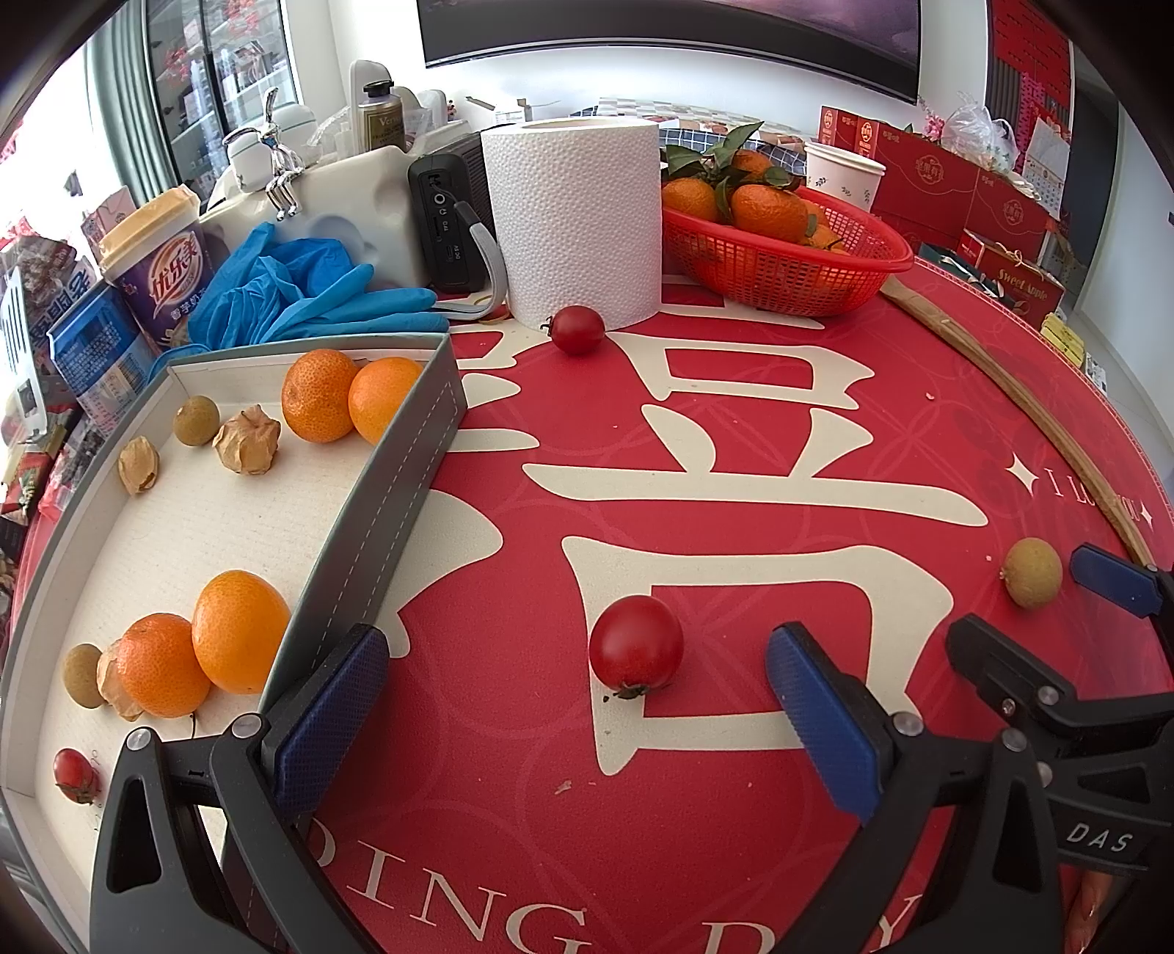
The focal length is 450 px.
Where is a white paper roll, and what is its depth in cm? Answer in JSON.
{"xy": [580, 221], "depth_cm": 15.7}
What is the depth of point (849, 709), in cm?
6.8
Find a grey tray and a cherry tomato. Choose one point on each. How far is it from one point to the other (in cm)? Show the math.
Grey tray: at (397, 470), depth ≈ 12.5 cm
Cherry tomato: at (635, 643), depth ≈ 9.6 cm
Difference in the image plane ≈ 7.7 cm
Depth difference = 12.5 − 9.6 = 2.9 cm
Straight-line distance = √(difference in the image plane² + depth difference²) = √(7.7² + 2.9²) = 8.2 cm
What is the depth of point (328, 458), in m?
0.160
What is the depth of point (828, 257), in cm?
15.2
